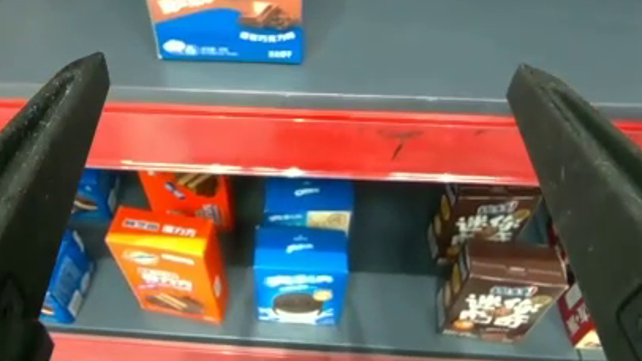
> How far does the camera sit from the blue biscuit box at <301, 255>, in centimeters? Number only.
55.6
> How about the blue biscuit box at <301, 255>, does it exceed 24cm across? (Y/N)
N
